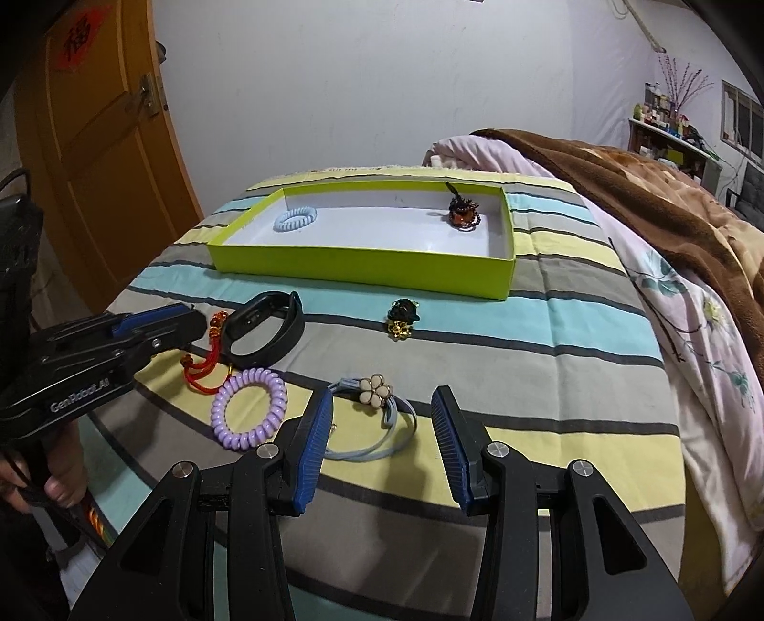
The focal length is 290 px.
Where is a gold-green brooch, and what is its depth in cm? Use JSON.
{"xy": [404, 318], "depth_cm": 18.4}
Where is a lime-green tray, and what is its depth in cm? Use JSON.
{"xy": [362, 272], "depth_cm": 21.6}
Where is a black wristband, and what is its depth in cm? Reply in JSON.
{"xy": [265, 325], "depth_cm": 20.7}
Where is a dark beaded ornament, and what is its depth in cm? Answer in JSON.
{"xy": [463, 211], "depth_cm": 27.1}
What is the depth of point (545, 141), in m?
0.53
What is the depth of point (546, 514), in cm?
9.6
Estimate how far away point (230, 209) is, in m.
0.42
